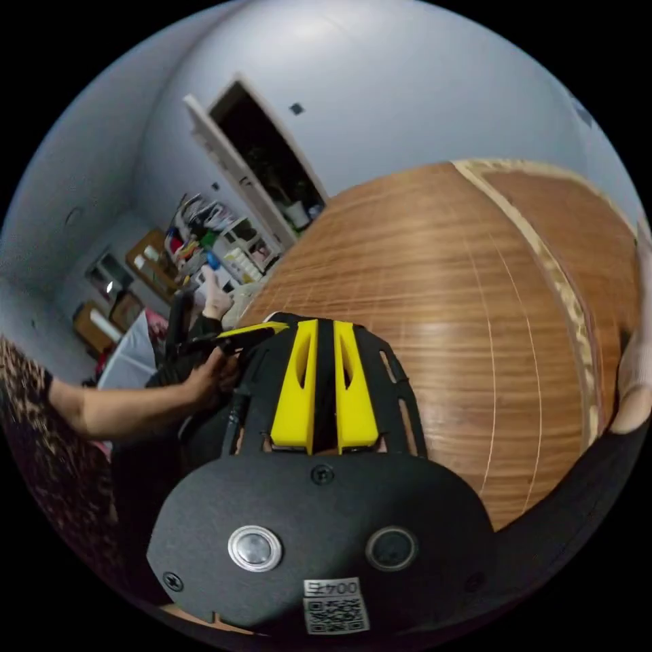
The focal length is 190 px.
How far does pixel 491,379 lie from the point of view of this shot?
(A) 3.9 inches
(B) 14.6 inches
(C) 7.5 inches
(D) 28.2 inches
C
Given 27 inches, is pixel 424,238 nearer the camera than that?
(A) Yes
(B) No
A
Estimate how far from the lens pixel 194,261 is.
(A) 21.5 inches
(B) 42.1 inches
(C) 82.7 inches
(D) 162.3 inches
C
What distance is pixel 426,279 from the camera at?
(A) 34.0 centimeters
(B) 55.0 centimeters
A
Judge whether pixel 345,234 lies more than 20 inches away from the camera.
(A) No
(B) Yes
B
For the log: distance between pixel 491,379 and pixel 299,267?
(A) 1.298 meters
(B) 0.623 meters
B
